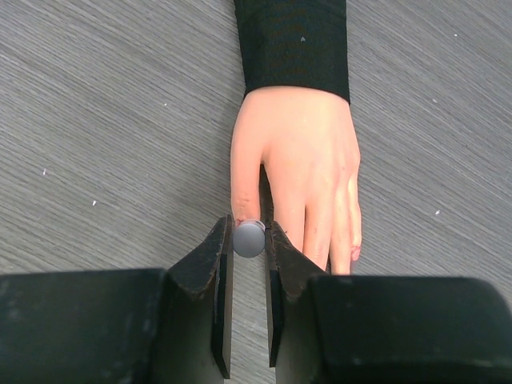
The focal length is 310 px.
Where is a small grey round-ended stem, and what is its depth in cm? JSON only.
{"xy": [250, 234], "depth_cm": 13.5}
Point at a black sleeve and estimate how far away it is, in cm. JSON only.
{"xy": [292, 39], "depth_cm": 17.9}
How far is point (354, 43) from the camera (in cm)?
24.0
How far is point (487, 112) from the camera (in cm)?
26.1
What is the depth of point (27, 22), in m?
0.20
